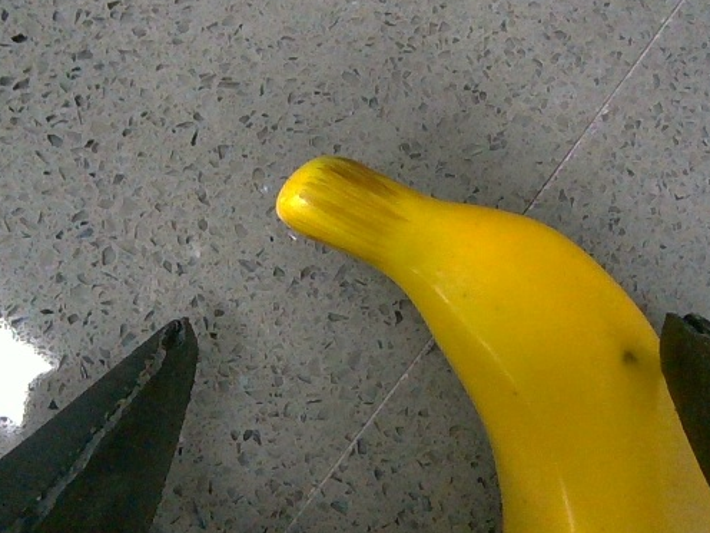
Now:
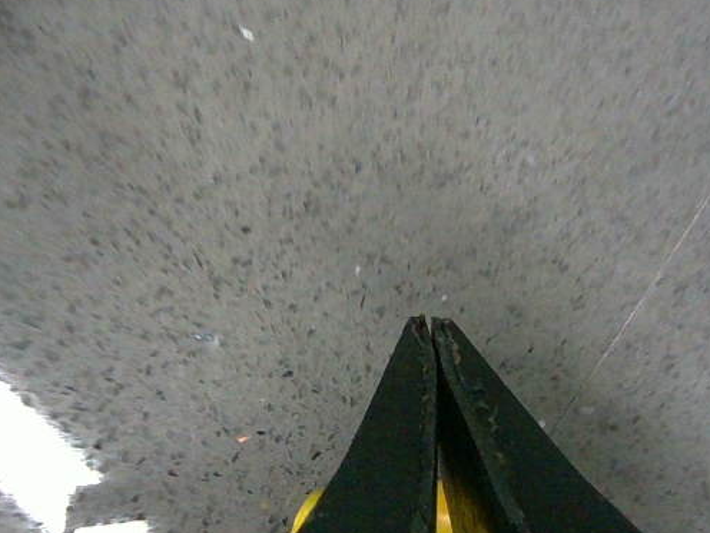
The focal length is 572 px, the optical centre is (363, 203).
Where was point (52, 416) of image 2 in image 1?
out of view
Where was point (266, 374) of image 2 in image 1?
[57, 235]
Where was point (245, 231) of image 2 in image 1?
[24, 42]
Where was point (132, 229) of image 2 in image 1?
out of view
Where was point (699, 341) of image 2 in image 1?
[653, 190]
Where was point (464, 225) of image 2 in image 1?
[344, 38]
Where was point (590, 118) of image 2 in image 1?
out of view
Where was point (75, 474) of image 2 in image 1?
out of view
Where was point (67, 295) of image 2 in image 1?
out of view
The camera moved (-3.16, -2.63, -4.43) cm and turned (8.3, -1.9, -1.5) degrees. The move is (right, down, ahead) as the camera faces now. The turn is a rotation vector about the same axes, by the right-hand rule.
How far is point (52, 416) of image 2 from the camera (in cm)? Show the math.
In image 1: out of view, so can't triangulate
Depth by eye ≈ 14.6 cm
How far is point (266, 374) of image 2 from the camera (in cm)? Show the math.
In image 1: (57, 235)
Lens distortion: small
Corrected for the turn = (57, 235) rotated by (-8.3, 1.9, 1.5) degrees = (74, 310)
Disparity in x = 74 - 266 = -192 px
Pixels from centre = 74 - 363 = -289 px
Depth = (focal length × move right - pixels from centre × move ahead) / disparity = (572 × (-3.16) - (-289) × (-4.43)) / (-192) = (-1807.52 - 1280.27) / (-192) = -3087.79 / (-192) = 16.1 cm
